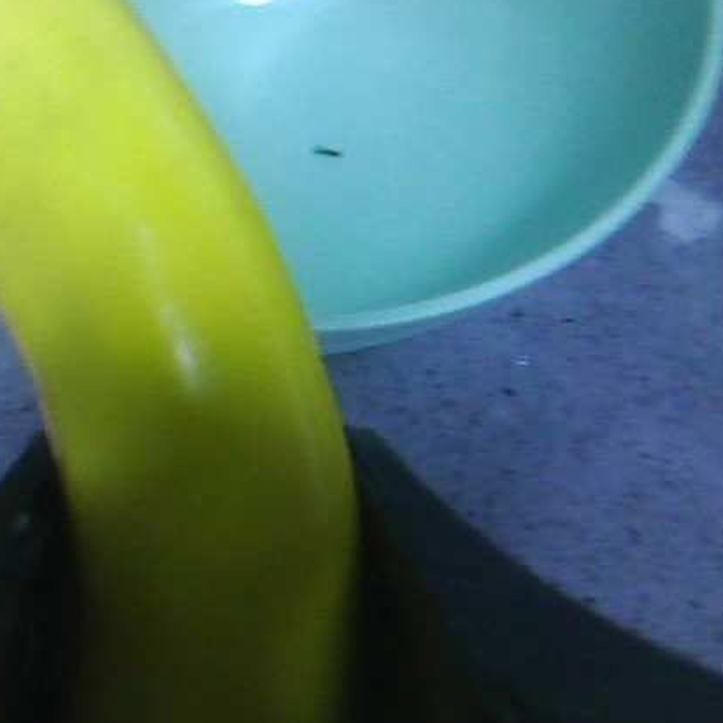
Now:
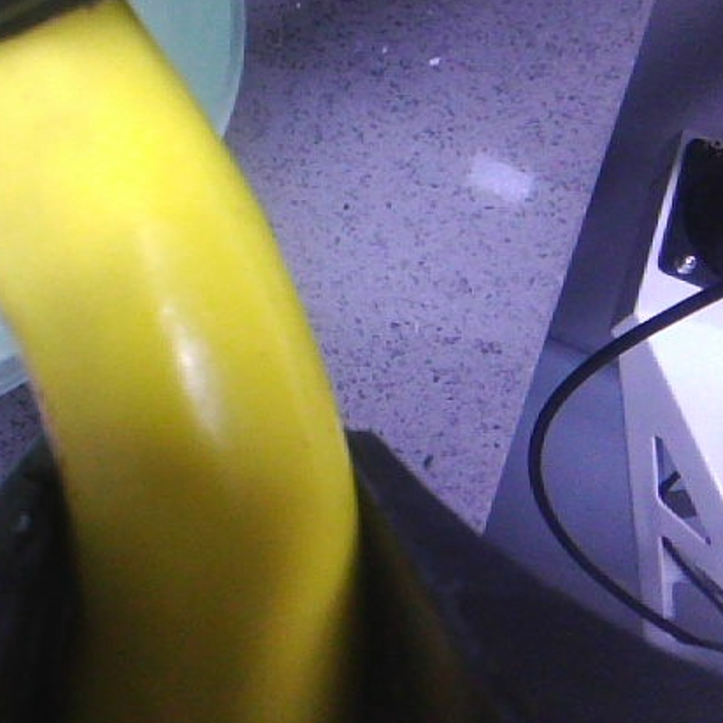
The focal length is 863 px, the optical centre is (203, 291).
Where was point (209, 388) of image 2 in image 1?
moved
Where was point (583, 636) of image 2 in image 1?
on the gripper
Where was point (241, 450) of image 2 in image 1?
moved
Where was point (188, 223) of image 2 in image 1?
moved
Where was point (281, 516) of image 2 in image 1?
moved
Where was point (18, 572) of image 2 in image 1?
on the gripper
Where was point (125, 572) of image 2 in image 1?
on the gripper
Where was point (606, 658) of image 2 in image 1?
on the gripper
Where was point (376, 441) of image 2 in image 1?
on the gripper
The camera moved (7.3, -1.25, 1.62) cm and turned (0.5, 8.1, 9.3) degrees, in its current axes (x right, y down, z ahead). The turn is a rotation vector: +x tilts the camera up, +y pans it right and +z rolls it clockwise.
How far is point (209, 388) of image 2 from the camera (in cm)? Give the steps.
Same point in image 1: it moved, so can't triangulate
Estimated depth ≈ 9.0 cm
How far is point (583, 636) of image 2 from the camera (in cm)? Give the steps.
Same point in image 1: it moves with the camera, so can't triangulate
Estimated depth ≈ 6.8 cm
